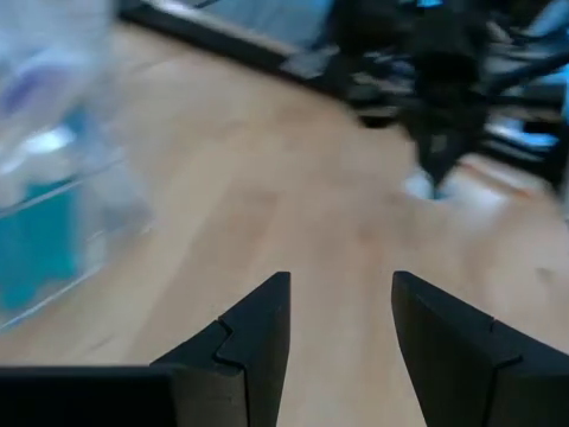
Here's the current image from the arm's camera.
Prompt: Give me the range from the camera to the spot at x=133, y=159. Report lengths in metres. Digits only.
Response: 0.352

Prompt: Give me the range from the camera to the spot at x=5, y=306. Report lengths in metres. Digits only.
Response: 0.218

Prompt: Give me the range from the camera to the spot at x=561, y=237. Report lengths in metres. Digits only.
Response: 0.454

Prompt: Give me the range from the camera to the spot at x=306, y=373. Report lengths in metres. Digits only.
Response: 0.236

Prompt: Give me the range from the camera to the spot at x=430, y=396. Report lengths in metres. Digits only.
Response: 0.079

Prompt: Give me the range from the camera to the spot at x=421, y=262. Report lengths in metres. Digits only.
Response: 0.347

